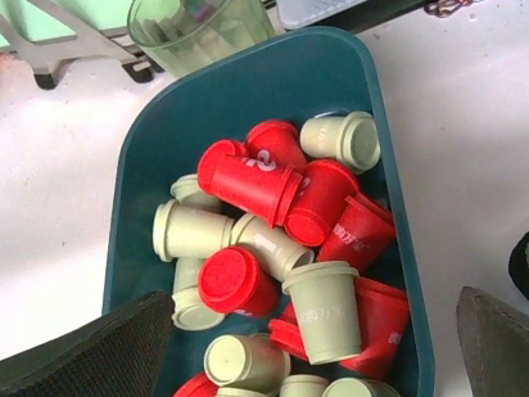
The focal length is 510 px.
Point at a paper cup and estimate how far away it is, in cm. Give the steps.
Position in the image: (320, 287)
Opposite edges: (318, 263), (327, 361)
Span in pixels = √((327 - 318)² + (361 - 263)²) = 98 px
Real span ≈ 4.4 cm
Depth = focal length × real span / span in pixels = 510 × 4.4 / 98 = 22.9 cm
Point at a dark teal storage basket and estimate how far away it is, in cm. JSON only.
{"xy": [301, 75], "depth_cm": 30.6}
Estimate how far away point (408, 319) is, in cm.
25.8
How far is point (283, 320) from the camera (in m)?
0.255
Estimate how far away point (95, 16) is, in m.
0.398
